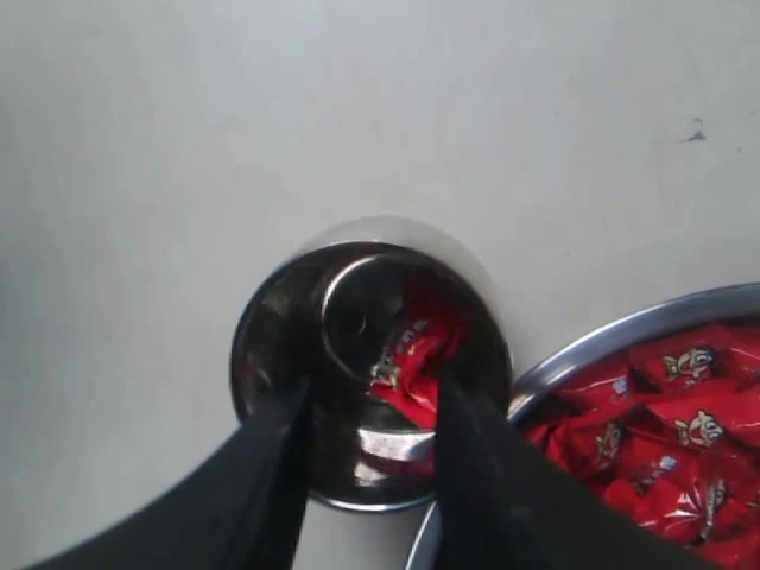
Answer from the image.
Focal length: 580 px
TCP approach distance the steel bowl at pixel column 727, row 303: 0.051 m.
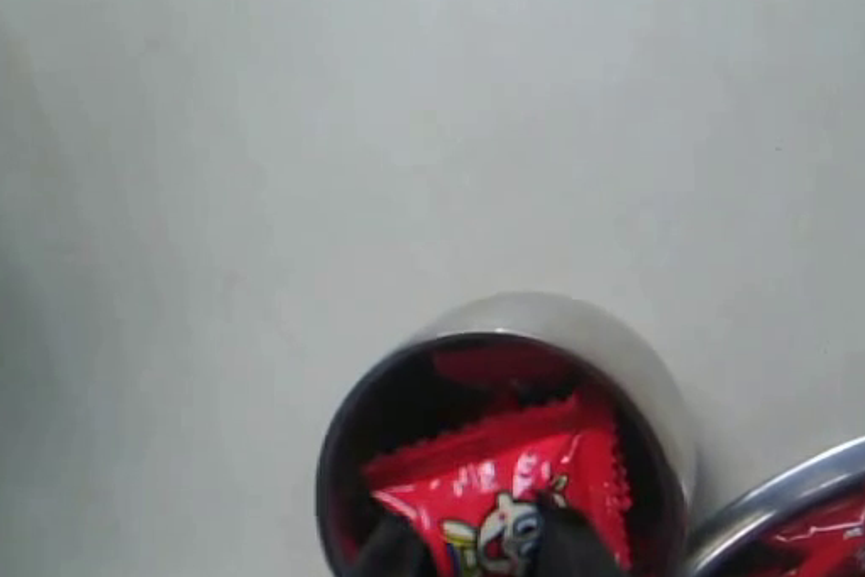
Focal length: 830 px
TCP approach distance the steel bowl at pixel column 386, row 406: 0.048 m.
